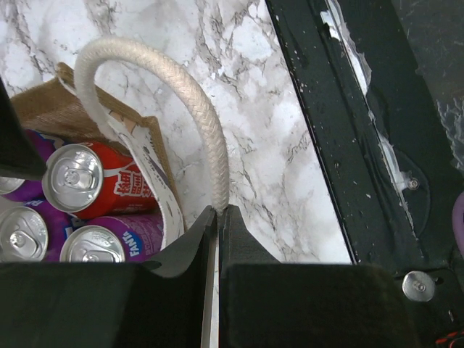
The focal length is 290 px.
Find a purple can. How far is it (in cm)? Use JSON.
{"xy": [129, 238], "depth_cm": 21.9}
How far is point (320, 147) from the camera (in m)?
0.307
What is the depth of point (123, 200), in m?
0.239
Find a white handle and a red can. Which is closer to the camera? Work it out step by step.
White handle: at (102, 50), depth ~ 11.6 cm
Red can: at (90, 181), depth ~ 21.8 cm
Comparison: 11.6 < 21.8
Closer to the camera: white handle
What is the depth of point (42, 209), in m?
0.230
